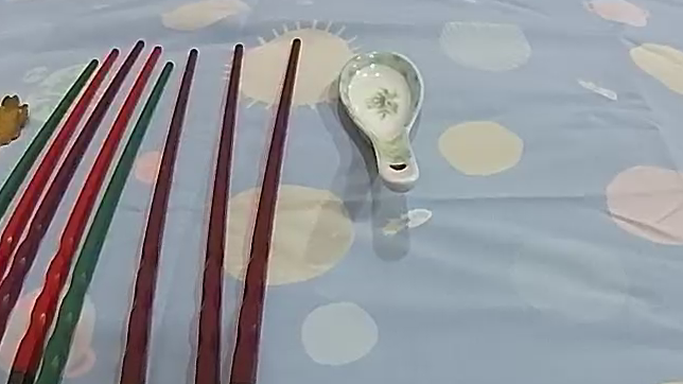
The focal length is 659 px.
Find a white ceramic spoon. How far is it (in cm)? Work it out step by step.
Location: (383, 108)
Opposite edges: (346, 122), (416, 122)
Apparent span = 416 - 346 = 70 px
True span: about 3.1 cm
Distance from the camera = focal length * true span / apparent span = 659 * 3.1 / 70 = 29.2 cm
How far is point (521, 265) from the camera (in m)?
0.234
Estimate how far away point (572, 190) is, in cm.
25.9
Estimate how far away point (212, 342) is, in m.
0.206
